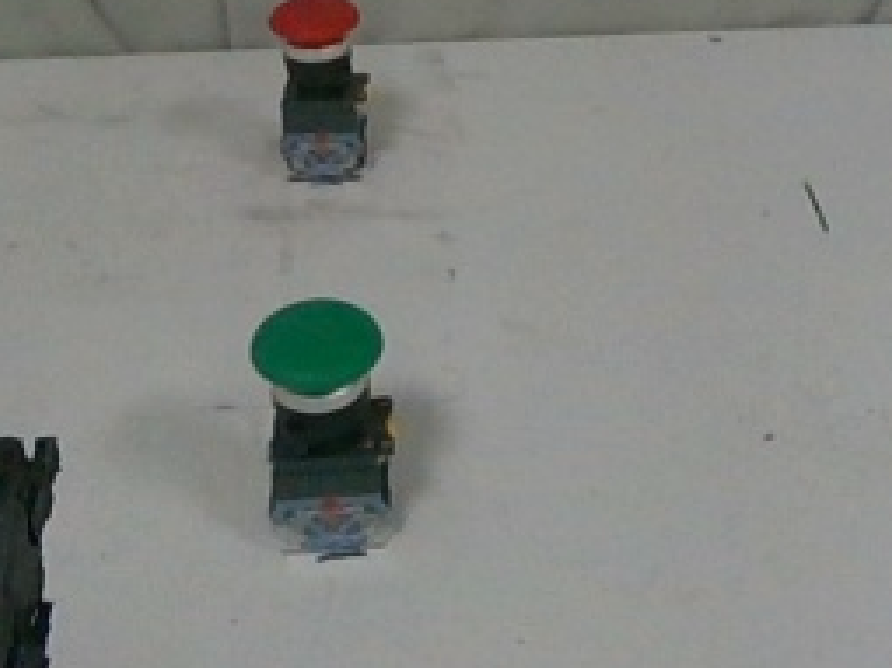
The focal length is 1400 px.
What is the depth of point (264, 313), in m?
0.536
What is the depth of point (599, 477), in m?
0.458
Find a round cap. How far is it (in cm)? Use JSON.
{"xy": [320, 344], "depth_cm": 40.1}
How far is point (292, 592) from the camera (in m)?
0.420
